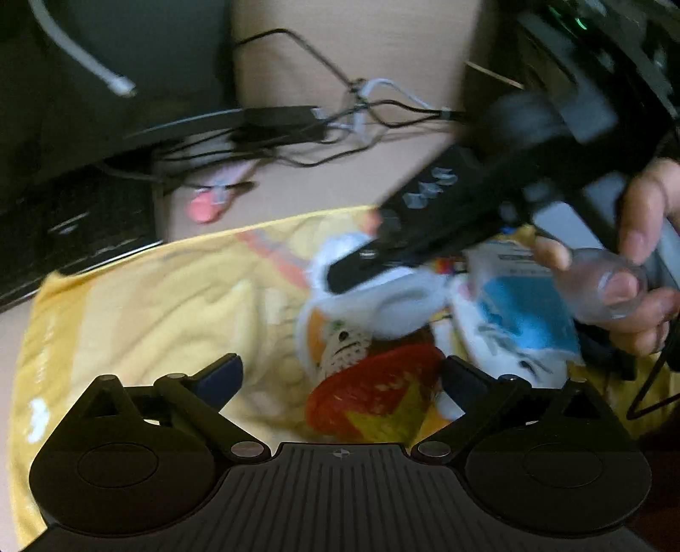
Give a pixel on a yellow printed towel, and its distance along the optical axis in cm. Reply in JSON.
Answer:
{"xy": [162, 306], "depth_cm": 23.1}

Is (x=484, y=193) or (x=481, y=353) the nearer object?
(x=484, y=193)

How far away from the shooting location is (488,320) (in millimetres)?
215

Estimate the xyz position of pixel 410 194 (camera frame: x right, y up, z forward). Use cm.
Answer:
(2.8, 3.4, 12.2)

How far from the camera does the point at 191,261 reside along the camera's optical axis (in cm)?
26.3

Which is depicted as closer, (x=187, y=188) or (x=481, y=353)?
(x=481, y=353)

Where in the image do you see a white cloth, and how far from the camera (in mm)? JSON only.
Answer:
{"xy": [395, 300], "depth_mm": 180}

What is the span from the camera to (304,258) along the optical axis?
0.883ft

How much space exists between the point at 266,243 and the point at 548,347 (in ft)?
0.802

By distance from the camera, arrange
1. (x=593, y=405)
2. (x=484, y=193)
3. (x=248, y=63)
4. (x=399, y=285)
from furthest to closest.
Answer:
(x=248, y=63) → (x=399, y=285) → (x=484, y=193) → (x=593, y=405)

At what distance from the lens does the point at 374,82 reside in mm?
355

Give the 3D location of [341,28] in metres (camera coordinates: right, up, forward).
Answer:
(0.001, 0.347, 0.339)

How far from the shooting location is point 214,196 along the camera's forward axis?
0.286 metres

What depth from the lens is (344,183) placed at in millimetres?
351

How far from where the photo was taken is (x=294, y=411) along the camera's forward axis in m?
0.186

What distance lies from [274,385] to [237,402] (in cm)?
2.8

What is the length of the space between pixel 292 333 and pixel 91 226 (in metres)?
0.240

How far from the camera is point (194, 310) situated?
0.229 metres

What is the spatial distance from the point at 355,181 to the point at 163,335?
0.262 meters
